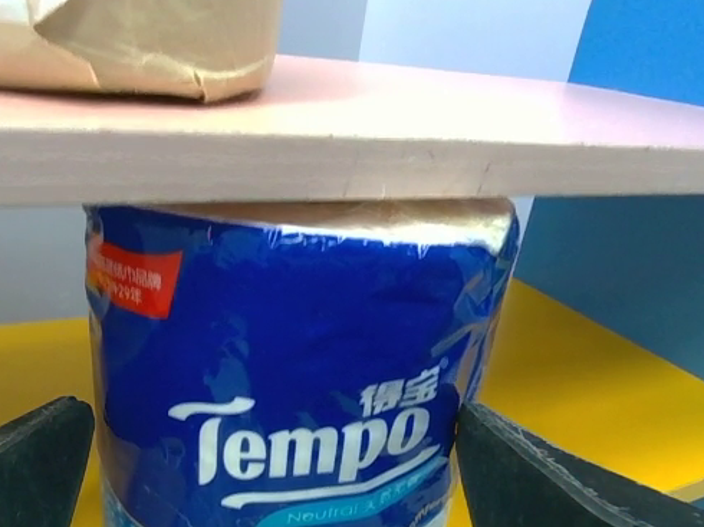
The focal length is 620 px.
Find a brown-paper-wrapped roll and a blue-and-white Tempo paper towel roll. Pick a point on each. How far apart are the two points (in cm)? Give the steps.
Brown-paper-wrapped roll: at (181, 43), depth ~ 11.0 cm
Blue-and-white Tempo paper towel roll: at (296, 316), depth ~ 11.4 cm
Offset across the image ~ 5.3 cm
Depth offset = 11.4 - 11.0 = 0.4 cm
Distance = sqrt(offset across the image**2 + depth offset**2) = sqrt(5.3**2 + 0.4**2) = 5.3 cm
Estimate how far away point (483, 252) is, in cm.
12.0
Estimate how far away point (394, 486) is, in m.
0.140
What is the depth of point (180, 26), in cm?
10.9
